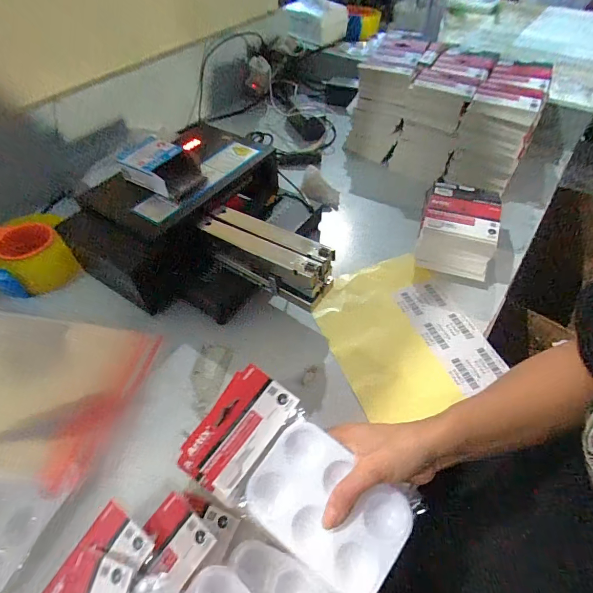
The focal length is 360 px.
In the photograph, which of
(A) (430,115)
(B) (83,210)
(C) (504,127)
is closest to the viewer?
(B) (83,210)

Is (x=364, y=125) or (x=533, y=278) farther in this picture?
(x=533, y=278)

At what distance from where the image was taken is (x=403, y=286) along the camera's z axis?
0.539 metres

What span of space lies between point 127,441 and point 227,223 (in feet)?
0.948

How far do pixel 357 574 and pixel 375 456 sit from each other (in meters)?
0.088

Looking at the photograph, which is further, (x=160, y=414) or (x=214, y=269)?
(x=214, y=269)

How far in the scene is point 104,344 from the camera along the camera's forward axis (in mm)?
490

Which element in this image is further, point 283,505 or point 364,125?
point 364,125

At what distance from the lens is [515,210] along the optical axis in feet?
2.063

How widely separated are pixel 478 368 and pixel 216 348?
33.8cm

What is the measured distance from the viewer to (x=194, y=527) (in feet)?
1.077

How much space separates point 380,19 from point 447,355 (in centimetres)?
99.5

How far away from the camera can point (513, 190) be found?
0.771m

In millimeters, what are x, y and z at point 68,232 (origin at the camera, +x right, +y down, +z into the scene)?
(-319, -90, 503)

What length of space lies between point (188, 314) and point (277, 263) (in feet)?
0.537

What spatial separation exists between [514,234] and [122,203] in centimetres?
60.9

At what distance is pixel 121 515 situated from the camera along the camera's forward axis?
33.3 cm

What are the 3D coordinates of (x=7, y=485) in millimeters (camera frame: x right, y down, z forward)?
(-298, 194, 369)

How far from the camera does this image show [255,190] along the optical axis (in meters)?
0.591

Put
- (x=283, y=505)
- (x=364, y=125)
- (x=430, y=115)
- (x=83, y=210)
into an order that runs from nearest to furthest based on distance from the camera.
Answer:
(x=283, y=505)
(x=83, y=210)
(x=430, y=115)
(x=364, y=125)

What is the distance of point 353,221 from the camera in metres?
0.676

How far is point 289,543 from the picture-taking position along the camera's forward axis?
28.3cm

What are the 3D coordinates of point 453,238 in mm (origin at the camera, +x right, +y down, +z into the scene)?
(224, -82, 512)
